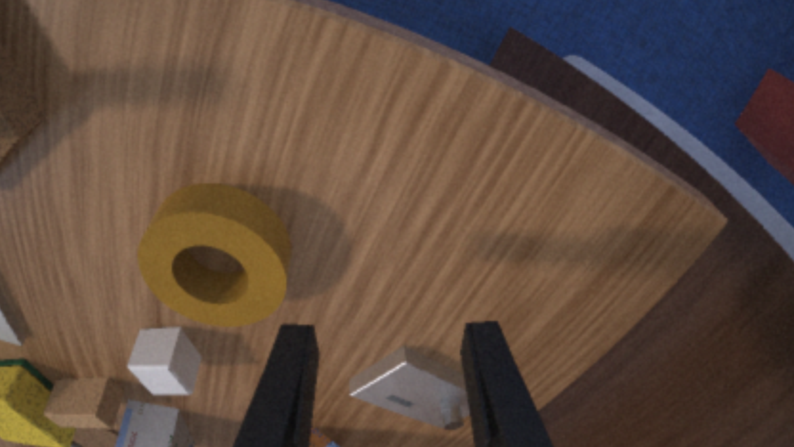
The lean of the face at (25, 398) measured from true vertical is 0°.
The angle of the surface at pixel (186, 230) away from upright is 90°.
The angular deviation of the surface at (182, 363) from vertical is 1°.
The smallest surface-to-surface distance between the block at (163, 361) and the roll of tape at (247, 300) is 3 cm.
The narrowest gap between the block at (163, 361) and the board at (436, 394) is 9 cm.
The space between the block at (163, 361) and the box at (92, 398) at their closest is 6 cm.
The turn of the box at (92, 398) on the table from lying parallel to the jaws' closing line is 12°.
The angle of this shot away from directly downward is 38°.
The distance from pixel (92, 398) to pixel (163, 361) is 10 cm.
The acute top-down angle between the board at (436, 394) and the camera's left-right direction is 45°.
